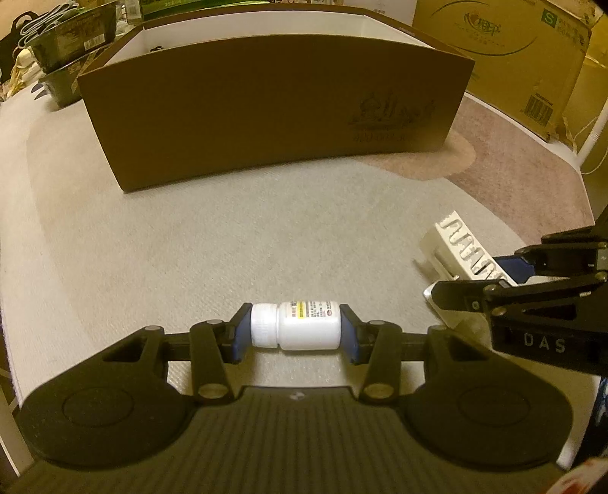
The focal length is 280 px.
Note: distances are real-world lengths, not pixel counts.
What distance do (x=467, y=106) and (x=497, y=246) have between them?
1.048 feet

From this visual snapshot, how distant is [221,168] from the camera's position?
0.237 metres

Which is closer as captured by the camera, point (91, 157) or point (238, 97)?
point (238, 97)

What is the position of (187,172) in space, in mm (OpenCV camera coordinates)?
(-95, -60, 229)

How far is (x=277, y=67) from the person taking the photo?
0.174 metres

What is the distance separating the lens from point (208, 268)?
18.8 centimetres

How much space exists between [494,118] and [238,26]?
0.454m

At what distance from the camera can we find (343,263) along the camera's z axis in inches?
7.73

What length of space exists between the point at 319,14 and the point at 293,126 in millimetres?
270

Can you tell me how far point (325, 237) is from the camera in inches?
8.19

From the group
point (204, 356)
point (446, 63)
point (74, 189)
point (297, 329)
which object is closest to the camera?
point (204, 356)

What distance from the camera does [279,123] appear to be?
0.216 metres

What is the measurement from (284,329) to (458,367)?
89mm

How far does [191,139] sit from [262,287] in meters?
0.128

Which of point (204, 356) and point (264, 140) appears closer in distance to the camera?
point (204, 356)

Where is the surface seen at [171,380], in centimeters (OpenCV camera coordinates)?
(-7.2, 8.0, 13.8)

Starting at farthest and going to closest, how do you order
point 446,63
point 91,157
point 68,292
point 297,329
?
point 91,157 > point 446,63 > point 68,292 > point 297,329

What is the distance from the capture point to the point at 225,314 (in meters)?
0.169

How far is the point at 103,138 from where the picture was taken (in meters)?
0.174

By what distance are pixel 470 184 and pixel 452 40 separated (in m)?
0.368

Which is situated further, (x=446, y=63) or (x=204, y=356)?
(x=446, y=63)

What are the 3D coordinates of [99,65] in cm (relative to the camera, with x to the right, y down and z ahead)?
(-16.7, -14.9, 16.2)

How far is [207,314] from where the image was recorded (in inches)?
6.64
